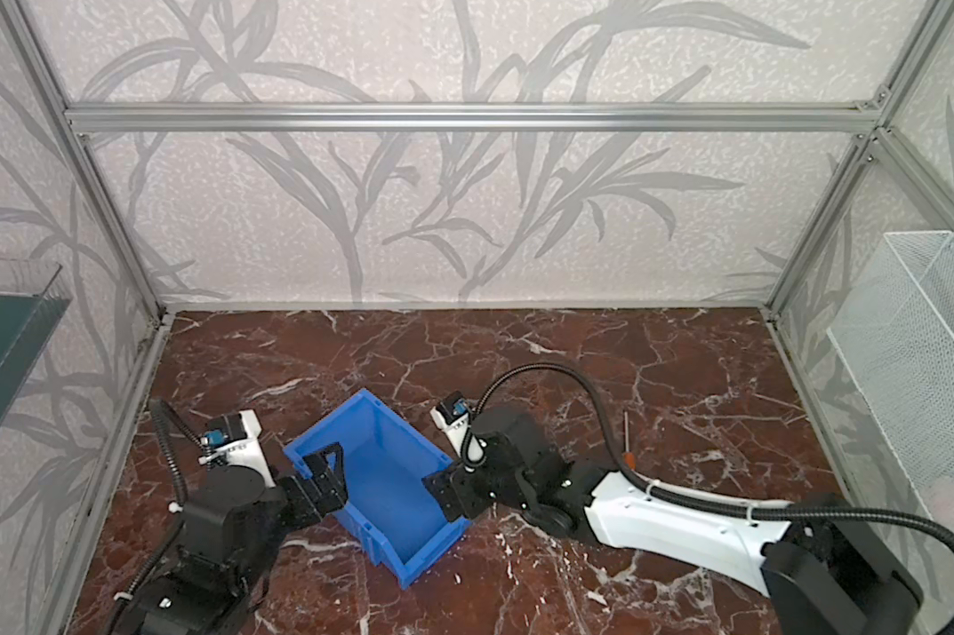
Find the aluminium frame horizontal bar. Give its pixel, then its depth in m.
(819, 117), 0.956 m
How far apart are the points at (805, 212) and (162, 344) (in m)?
1.17
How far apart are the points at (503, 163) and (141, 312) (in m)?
0.73
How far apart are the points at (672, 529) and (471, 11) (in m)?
0.71
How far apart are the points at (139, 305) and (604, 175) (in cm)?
87.3
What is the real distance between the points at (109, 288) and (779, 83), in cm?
111.9
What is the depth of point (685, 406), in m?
1.10
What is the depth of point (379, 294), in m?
1.26
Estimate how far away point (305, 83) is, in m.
0.94
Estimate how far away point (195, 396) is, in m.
1.11
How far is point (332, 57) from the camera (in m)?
0.92
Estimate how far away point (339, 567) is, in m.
0.92
